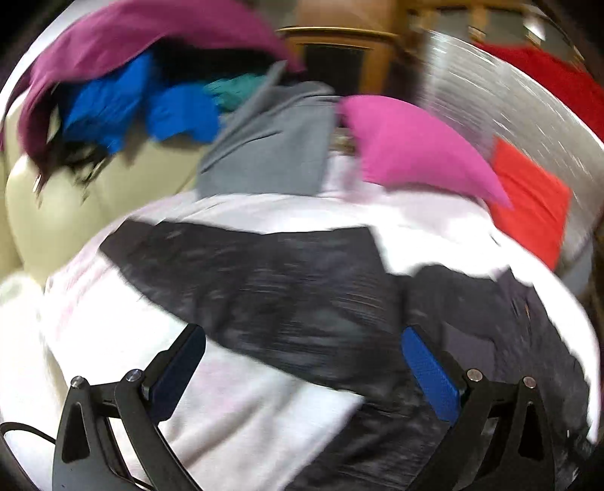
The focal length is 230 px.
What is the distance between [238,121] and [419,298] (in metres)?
0.48

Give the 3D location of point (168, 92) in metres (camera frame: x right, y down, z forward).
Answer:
(-0.249, -0.313, 0.298)

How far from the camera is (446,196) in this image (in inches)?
16.88

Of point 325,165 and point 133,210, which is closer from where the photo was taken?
point 133,210

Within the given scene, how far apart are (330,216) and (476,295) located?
28.6 cm

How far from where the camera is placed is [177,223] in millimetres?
313

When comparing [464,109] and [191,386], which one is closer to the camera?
[191,386]

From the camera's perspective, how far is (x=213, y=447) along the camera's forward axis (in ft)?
0.46

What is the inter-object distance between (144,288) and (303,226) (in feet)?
0.84

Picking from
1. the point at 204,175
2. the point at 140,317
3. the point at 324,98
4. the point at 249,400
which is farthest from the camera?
the point at 324,98

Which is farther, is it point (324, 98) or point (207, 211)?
point (324, 98)

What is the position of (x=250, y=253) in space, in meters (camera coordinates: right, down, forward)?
(-0.062, -0.006, 0.283)

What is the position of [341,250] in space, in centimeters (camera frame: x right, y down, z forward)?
(4.5, -0.9, 24.8)

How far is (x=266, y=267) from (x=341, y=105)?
0.47m

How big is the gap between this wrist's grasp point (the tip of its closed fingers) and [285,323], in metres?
0.08

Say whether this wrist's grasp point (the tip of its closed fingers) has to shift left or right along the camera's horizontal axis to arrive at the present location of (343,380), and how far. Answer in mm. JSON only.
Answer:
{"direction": "right", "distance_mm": 32}

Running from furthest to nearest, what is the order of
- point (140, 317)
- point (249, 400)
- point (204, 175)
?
point (204, 175)
point (140, 317)
point (249, 400)

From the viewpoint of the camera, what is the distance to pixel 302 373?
0.17 metres

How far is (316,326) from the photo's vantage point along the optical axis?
7.64 inches

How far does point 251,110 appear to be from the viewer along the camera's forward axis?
1.425 ft

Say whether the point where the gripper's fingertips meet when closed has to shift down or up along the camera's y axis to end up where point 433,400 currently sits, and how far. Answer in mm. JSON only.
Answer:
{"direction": "down", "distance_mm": 21}

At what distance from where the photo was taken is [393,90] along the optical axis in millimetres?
666

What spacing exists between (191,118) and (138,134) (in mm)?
107

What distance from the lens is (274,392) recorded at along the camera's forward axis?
0.18 metres

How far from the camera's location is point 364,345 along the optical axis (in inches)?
6.62

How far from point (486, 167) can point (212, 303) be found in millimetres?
581

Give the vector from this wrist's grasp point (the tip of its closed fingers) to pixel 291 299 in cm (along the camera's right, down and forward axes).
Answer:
(-0.9, 0.6, 9.7)
